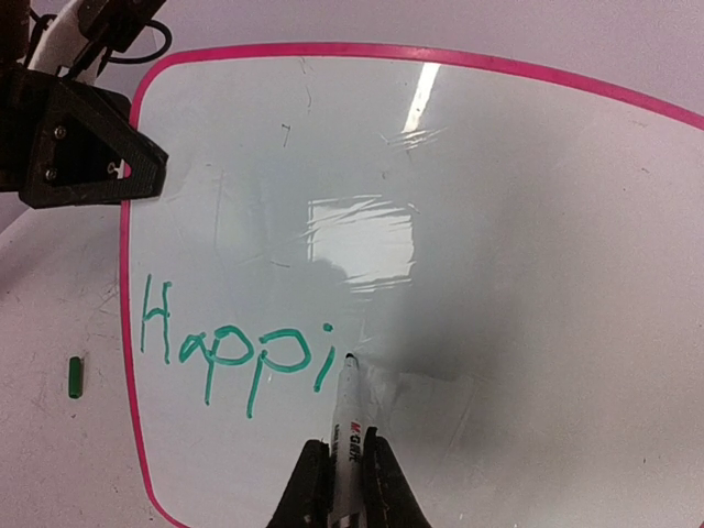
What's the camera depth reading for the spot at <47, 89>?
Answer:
5 in.
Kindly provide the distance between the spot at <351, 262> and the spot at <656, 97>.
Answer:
18 in.
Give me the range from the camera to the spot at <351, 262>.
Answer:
6 in.
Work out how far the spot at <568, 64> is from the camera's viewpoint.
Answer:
14 in.
